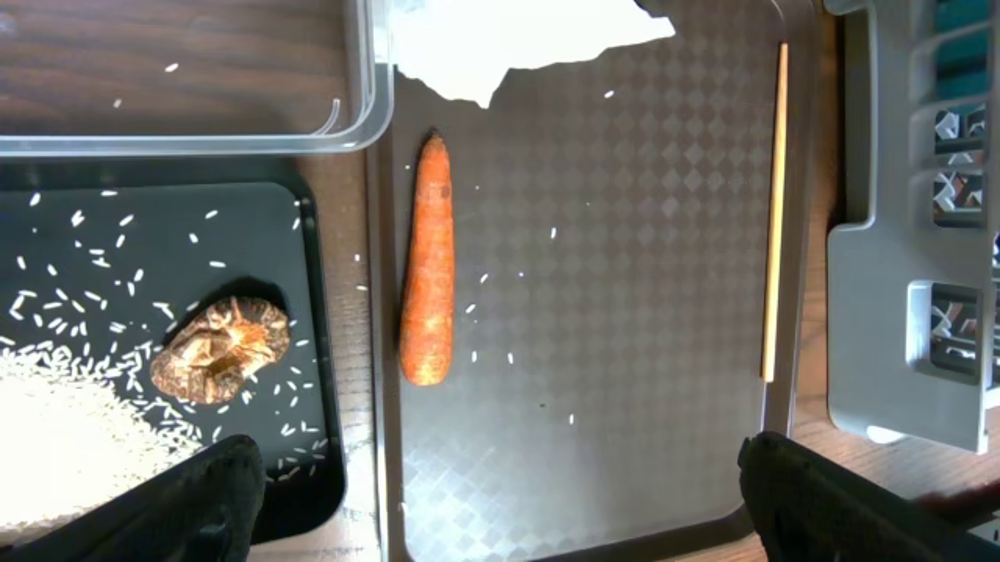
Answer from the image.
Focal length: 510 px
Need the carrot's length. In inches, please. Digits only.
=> 5.5
